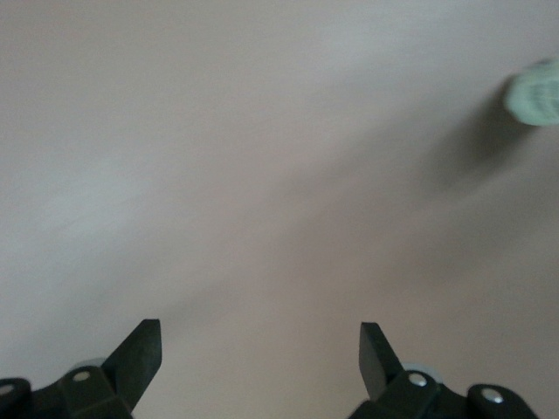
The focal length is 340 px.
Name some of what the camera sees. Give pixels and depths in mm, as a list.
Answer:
- can [534, 92]: 396 mm

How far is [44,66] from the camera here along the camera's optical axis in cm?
35.9

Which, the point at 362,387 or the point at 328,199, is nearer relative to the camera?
the point at 328,199

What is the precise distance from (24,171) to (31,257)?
0.337 feet

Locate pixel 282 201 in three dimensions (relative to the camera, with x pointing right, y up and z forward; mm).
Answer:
(0, 15, 414)

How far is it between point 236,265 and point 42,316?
24.7cm

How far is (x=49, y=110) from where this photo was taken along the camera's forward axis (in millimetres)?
368

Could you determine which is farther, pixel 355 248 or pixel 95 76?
pixel 355 248

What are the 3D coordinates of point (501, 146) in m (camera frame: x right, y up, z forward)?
(0.279, 0.085, 0.426)

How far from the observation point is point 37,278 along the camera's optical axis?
0.41 metres

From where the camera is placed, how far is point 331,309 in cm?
45.2

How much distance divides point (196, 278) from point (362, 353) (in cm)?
31.1

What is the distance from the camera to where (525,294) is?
476 mm

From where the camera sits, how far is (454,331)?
47.8 cm

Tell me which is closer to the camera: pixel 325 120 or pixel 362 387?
pixel 325 120

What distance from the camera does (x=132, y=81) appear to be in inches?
14.56

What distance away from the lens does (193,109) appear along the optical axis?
382 mm

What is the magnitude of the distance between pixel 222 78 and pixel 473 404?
14.56 inches
